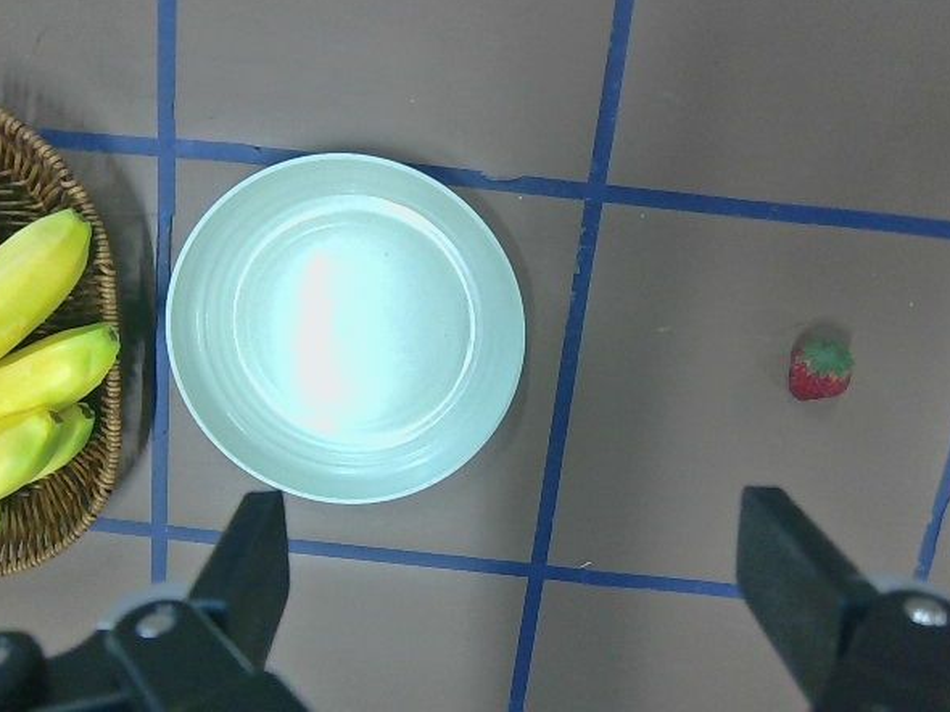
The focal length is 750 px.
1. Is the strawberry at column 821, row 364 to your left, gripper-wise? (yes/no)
no
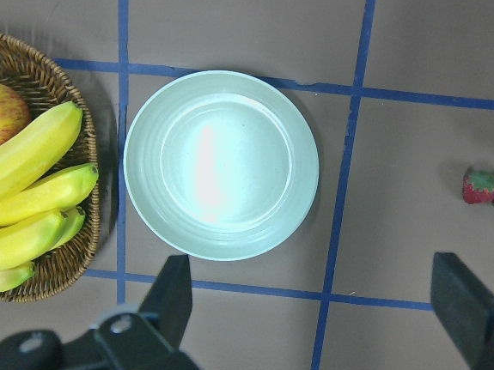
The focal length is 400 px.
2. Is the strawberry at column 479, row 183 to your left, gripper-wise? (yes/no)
no
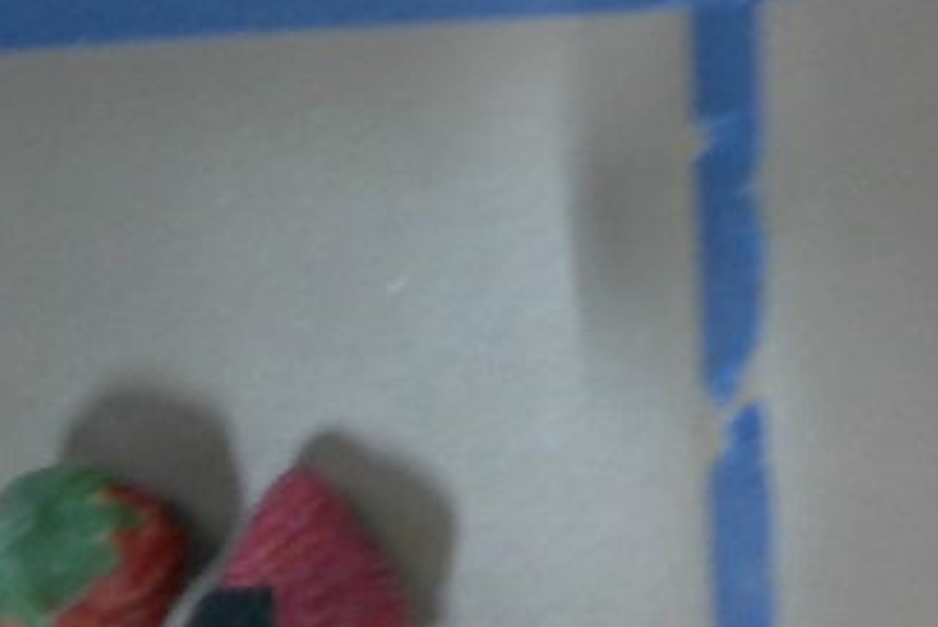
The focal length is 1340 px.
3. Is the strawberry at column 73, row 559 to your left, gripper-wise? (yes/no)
yes
